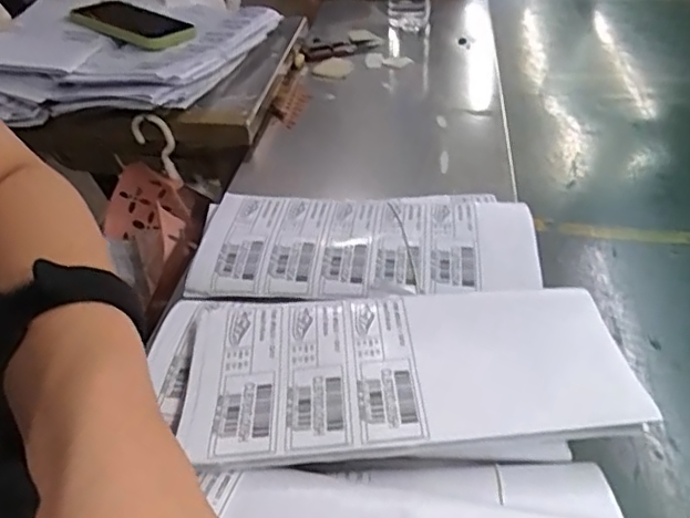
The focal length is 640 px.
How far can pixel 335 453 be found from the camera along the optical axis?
0.336m

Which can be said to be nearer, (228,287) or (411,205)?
(228,287)

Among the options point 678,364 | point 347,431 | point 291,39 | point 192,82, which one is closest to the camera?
point 347,431

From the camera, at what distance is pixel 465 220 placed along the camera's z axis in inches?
20.08

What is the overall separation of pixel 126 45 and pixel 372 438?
56.8cm

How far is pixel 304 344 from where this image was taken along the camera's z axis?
0.398 m

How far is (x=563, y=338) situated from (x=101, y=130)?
20.99 inches

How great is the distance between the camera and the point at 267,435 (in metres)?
0.343

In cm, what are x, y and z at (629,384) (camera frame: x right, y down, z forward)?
(16.0, 7.1, 35.6)

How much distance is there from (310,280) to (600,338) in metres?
0.201

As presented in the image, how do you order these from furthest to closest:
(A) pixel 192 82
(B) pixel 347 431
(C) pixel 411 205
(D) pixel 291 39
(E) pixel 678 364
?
(D) pixel 291 39 → (A) pixel 192 82 → (C) pixel 411 205 → (E) pixel 678 364 → (B) pixel 347 431

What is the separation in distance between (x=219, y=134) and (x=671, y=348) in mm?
458

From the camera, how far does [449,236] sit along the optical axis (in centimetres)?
49.1

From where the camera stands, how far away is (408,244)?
48.7 cm

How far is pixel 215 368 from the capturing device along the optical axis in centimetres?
39.0

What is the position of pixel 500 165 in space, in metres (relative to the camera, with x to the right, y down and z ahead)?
(0.155, -0.093, 0.631)

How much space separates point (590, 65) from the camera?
3.265 feet

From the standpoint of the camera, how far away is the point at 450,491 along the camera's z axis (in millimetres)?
330

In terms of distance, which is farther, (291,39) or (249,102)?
(291,39)

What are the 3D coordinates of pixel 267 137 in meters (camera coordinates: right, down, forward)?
(-0.087, -0.136, 0.714)

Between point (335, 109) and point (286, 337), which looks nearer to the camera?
point (286, 337)

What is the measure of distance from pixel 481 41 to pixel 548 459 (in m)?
0.969

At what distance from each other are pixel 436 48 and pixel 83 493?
878 mm
